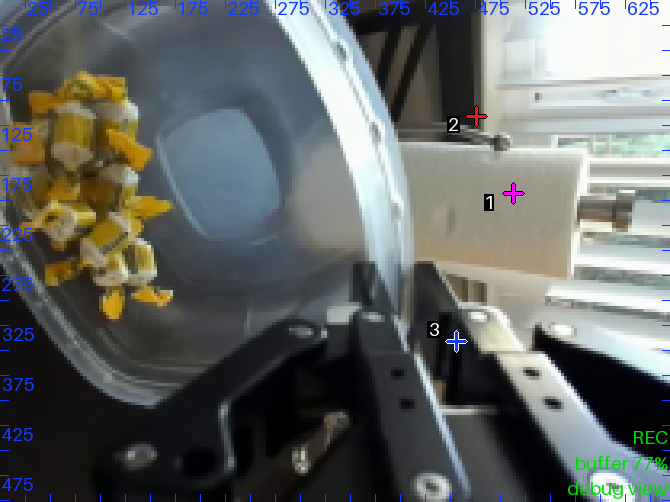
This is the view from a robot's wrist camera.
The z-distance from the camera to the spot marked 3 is 12.6 centimetres.
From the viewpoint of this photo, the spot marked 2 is 76.8 centimetres away.
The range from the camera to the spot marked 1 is 47.7 centimetres.
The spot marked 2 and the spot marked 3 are 70.2 centimetres apart.
